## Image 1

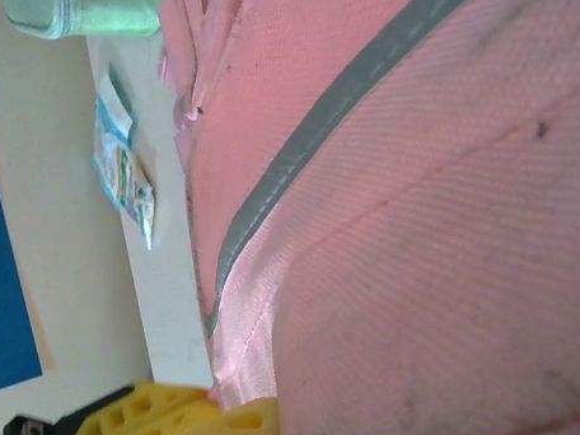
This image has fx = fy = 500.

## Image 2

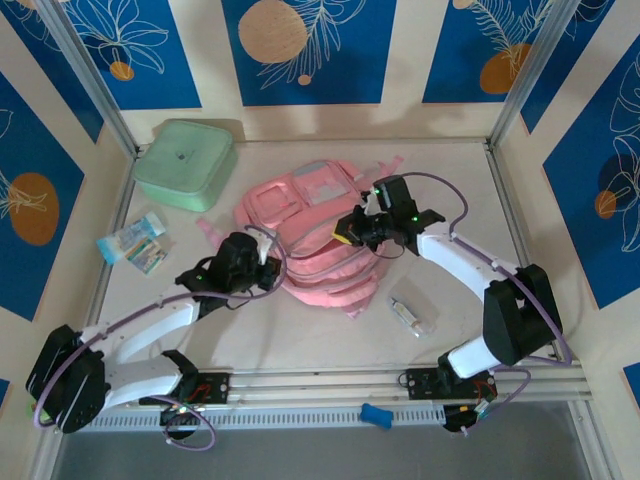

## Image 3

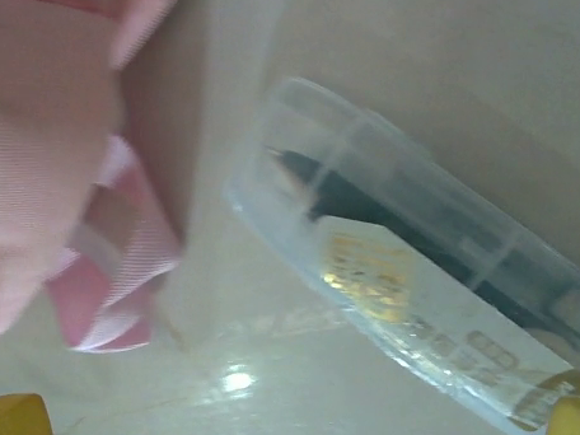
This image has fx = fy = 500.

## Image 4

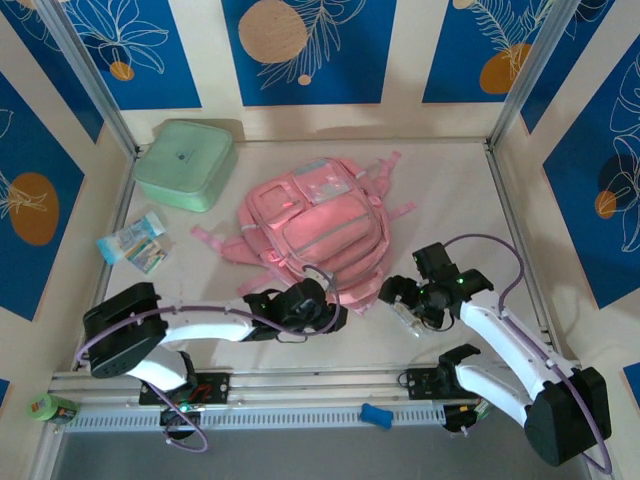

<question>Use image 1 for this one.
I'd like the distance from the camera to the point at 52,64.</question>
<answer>664 millimetres</answer>
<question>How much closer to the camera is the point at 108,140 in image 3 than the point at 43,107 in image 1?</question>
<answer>537 millimetres</answer>
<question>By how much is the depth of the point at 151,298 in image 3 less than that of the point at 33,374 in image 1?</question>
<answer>477 millimetres</answer>
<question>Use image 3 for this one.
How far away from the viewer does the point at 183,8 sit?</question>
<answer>139 millimetres</answer>
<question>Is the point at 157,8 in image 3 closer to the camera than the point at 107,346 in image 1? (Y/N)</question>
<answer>Y</answer>
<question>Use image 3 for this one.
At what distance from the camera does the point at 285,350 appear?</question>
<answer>161 millimetres</answer>
